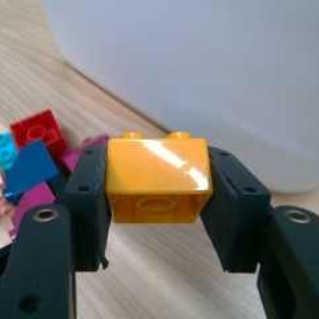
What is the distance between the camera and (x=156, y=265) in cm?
16.5

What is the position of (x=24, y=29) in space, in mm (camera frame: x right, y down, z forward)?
(-149, -144, 305)

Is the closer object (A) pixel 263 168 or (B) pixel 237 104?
(B) pixel 237 104

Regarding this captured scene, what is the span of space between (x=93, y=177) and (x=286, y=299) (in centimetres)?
5.5

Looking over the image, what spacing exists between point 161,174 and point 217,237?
0.025m

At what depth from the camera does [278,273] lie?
71 millimetres

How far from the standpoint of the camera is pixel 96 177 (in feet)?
0.265

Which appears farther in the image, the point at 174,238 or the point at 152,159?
the point at 174,238

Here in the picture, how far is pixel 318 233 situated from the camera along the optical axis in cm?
6.8

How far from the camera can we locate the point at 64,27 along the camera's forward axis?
0.689ft

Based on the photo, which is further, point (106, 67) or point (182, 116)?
point (106, 67)

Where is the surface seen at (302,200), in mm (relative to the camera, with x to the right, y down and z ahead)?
(88, 25, 188)

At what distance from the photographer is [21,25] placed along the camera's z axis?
0.310 metres

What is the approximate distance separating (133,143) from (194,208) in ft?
0.101

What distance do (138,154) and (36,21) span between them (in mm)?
296

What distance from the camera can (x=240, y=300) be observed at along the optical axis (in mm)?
155

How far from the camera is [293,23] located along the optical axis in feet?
0.336
